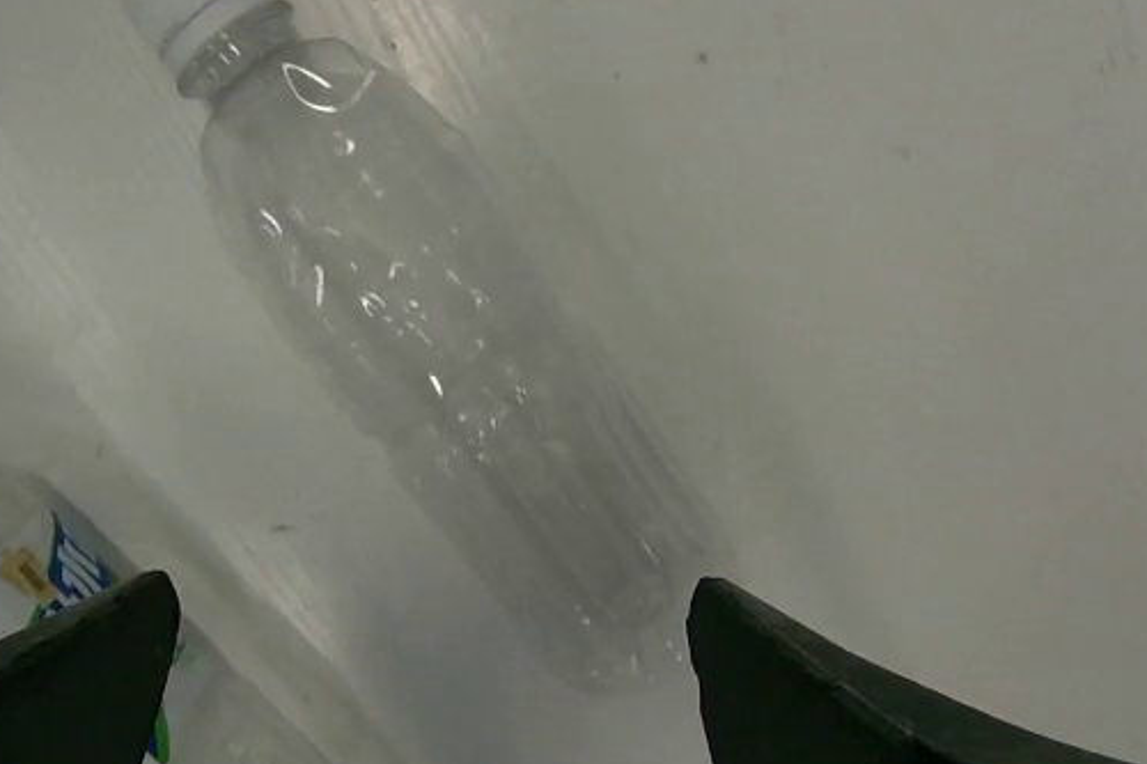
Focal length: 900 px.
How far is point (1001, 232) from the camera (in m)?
0.254
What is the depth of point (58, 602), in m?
0.237
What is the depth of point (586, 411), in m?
0.268
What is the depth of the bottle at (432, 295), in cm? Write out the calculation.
Real size ≈ 6.7 cm
Edge pixels: (322, 371), (515, 239)
Size in the image = √((515 - 322)² + (371 - 239)²) = 234 px
Depth = focal length × real size / size in the image = 900 × 6.7 / 234 = 25.8 cm
